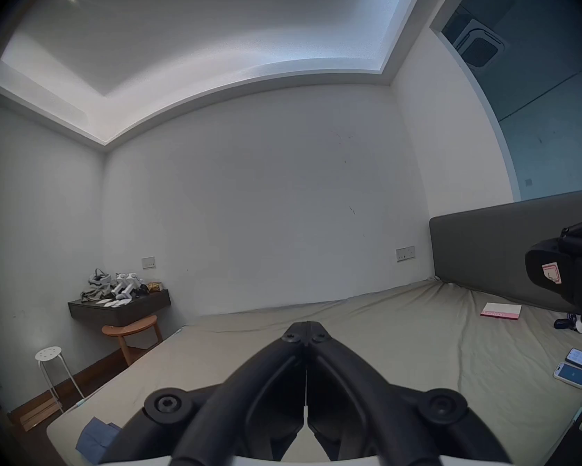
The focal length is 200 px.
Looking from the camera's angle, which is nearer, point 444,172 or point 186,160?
point 444,172

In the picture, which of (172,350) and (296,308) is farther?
(296,308)

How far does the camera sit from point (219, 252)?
1466 millimetres

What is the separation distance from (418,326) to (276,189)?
127.2 cm

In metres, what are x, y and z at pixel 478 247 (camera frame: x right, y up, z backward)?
(1.109, -0.081, -0.813)

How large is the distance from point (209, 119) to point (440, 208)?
2.088 meters

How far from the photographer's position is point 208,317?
1397mm

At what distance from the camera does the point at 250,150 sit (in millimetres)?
1482

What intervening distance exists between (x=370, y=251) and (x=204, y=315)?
4.652 feet

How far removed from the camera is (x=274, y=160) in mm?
1467

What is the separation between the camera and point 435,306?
862 mm

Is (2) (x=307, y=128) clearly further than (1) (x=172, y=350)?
Yes

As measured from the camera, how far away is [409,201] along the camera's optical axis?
139.7 centimetres

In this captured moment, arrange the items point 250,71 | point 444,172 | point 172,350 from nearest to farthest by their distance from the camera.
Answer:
1. point 172,350
2. point 444,172
3. point 250,71

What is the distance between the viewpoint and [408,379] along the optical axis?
437 mm

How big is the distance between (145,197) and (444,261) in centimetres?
260.0

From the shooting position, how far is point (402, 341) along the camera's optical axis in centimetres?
66.4

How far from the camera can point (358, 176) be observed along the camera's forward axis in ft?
4.685

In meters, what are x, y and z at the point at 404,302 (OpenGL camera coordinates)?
(0.709, -0.435, -1.055)

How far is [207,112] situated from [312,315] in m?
1.919

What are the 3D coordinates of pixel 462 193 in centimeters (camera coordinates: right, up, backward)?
(112.8, 27.1, -96.1)

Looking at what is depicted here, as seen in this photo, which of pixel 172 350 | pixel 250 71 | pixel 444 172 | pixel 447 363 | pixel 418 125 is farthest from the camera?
pixel 250 71

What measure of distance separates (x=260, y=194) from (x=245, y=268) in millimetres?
567
